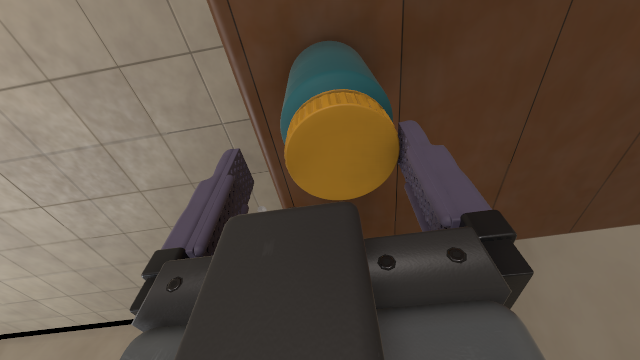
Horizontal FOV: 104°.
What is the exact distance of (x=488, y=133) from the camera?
28.5 centimetres

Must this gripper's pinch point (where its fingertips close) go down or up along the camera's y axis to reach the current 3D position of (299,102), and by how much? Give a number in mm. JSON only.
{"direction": "up", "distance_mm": 30}

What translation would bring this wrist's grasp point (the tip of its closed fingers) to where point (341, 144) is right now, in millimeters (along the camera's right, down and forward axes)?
(11, -3, -22)

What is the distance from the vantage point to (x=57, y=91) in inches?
40.69

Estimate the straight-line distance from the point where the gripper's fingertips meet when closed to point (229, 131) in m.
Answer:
1.121

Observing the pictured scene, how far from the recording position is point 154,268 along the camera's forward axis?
90 mm

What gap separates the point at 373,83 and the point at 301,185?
74 millimetres

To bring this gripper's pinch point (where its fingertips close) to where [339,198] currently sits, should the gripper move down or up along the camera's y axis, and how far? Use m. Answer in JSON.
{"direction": "down", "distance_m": 0.028}

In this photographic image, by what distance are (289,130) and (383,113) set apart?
0.050 meters

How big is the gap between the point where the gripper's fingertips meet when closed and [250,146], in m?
1.133

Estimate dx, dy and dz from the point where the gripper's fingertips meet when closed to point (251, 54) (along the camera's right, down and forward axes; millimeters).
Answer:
(-62, -97, 68)

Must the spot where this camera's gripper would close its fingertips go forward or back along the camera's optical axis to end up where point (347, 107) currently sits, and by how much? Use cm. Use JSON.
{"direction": "back", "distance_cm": 3.5}

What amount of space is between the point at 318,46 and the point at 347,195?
0.128 m

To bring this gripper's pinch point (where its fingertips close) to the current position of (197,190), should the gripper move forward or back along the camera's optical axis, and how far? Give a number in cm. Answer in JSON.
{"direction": "back", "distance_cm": 3.3}

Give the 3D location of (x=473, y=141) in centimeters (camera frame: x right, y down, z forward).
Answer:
(17.8, -4.5, 29.1)

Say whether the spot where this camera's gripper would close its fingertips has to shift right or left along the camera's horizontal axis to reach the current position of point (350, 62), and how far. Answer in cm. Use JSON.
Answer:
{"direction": "right", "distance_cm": 2.0}

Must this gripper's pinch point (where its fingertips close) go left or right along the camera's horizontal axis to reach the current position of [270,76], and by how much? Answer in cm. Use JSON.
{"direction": "left", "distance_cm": 4.7}

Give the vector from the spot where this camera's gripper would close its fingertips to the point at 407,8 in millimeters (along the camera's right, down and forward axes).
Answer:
(72, -126, 51)

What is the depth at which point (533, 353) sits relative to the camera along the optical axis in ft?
0.155

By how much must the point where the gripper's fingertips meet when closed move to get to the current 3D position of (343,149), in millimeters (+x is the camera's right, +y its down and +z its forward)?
(13, -1, -20)
